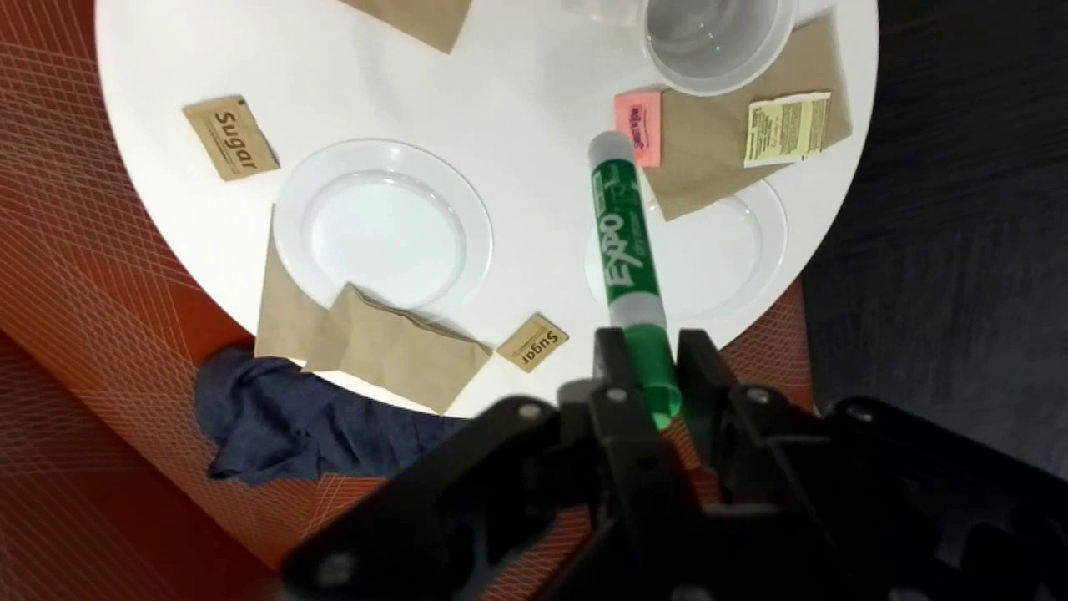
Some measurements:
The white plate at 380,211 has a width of 18.4 cm.
